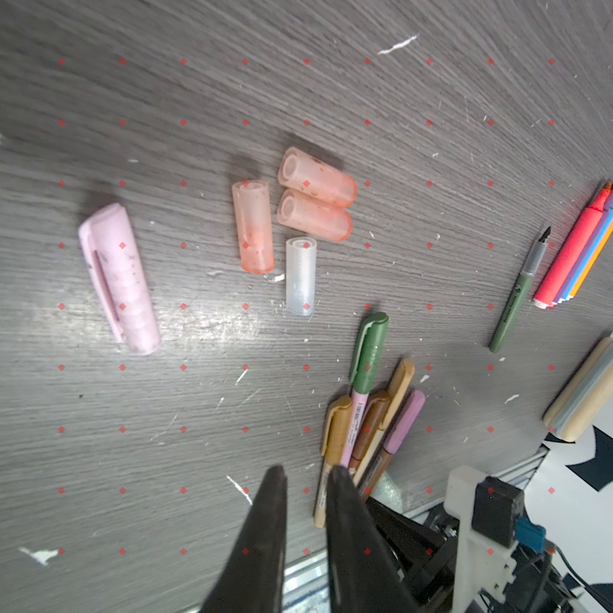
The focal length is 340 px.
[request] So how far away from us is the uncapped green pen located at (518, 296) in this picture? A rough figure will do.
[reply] 13 in.
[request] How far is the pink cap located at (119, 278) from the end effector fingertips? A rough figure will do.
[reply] 4 in.
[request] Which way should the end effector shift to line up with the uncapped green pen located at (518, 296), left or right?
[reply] Right.
